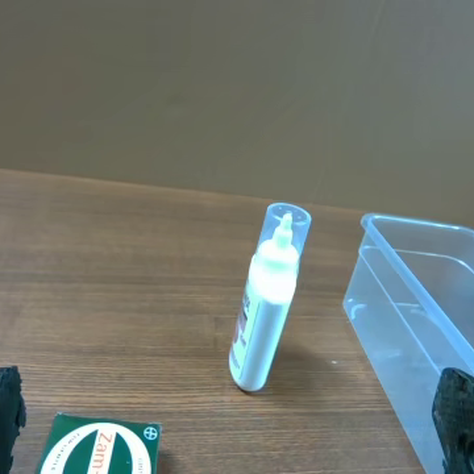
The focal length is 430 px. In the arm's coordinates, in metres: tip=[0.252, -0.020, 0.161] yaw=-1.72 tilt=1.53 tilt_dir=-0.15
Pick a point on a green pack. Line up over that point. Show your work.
Green pack: at (94, 445)
Going straight down, the gripper lands: below the picture
Error right in the picture ≈ -0.056 m
Error up in the picture ≈ 0.079 m
Picture right, in the arm's axes = (cos(yaw), sin(yaw)) = (cos(-1.72), sin(-1.72)) = (-0.149, -0.989)
Picture up, in the arm's axes = (-sin(yaw), cos(yaw)) = (0.989, -0.149)
Move = error right × picture right + error up × picture up = -0.056 × (-0.149, -0.989) + 0.079 × (0.989, -0.149) = (0.086, 0.044) m
New position = tip + move = (0.252, -0.020) + (0.086, 0.044) = (0.338, 0.024) m
Distance to move = √(0.086² + 0.044²) = 0.097 m
Lined up before the move (within 0.02 m)? 0.097 ≥ 0.02, so no
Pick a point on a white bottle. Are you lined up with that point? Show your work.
White bottle: at (273, 271)
Going straight down, the gripper lands: below the picture
Error right in the picture ≈ 0.036 m
Error up in the picture ≈ 0.164 m
Picture right, in the arm's axes = (cos(yaw), sin(yaw)) = (cos(-1.72), sin(-1.72)) = (-0.149, -0.989)
Picture up, in the arm's axes = (-sin(yaw), cos(yaw)) = (0.989, -0.149)
Move = error right × picture right + error up × picture up = 0.036 × (-0.149, -0.989) + 0.164 × (0.989, -0.149) = (0.157, -0.060) m
New position = tip + move = (0.252, -0.020) + (0.157, -0.060) = (0.409, -0.080) m
Distance to move = √(0.157² + (-0.060)²) = 0.168 m
Lined up (within 0.02 m)? 0.168 ≥ 0.02, so no
